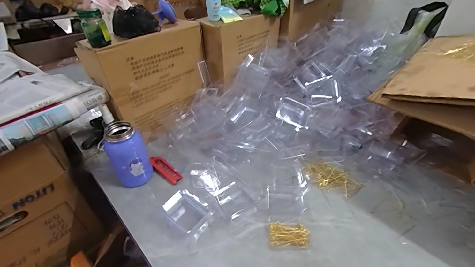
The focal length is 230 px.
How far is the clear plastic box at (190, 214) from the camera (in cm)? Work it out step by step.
Edges: (175, 192), (207, 225)
Actual span ≈ 9.1 cm
Span in pixels = √((207 − 175)² + (225 − 192)²) = 46 px
Distance = focal length × actual span ÷ span in pixels = 230 × 9.1 ÷ 46 = 45.5 cm
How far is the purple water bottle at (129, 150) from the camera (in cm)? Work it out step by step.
Edges: (111, 122), (143, 184)
Actual span ≈ 15.3 cm
Span in pixels = √((143 − 111)² + (184 − 122)²) = 70 px
Distance = focal length × actual span ÷ span in pixels = 230 × 15.3 ÷ 70 = 50.3 cm
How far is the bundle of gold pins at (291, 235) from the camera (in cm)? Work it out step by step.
Edges: (269, 233), (309, 234)
Actual span ≈ 7.4 cm
Span in pixels = √((309 − 269)² + (234 − 233)²) = 40 px
Distance = focal length × actual span ÷ span in pixels = 230 × 7.4 ÷ 40 = 42.5 cm
